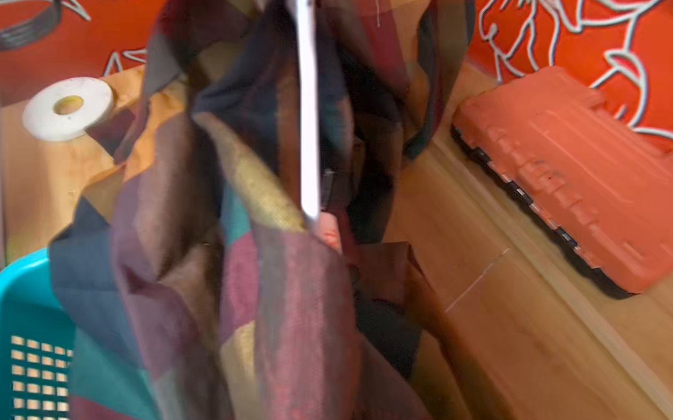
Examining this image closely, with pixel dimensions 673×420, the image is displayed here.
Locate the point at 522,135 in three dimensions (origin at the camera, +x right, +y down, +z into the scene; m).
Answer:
(0.225, -0.087, 0.450)

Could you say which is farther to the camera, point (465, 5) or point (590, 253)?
point (465, 5)

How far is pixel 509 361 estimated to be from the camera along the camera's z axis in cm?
36.6

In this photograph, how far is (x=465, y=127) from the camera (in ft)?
1.569

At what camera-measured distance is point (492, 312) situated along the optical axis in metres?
0.390

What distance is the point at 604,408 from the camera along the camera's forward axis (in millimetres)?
351

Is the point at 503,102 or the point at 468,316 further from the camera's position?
the point at 503,102

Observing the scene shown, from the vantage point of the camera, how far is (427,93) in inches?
14.42

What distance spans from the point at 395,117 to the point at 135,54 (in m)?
0.524

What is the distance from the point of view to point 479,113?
1.533 ft

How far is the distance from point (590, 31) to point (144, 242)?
58.8cm

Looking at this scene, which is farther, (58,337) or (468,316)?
(468,316)

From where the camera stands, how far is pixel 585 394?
35.6 centimetres

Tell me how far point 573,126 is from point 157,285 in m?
0.502

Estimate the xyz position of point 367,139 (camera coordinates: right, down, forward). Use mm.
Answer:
(30, -69, 368)

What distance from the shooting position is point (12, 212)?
0.415 m

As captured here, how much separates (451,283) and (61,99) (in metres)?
0.599

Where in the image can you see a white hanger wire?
(306, 91)
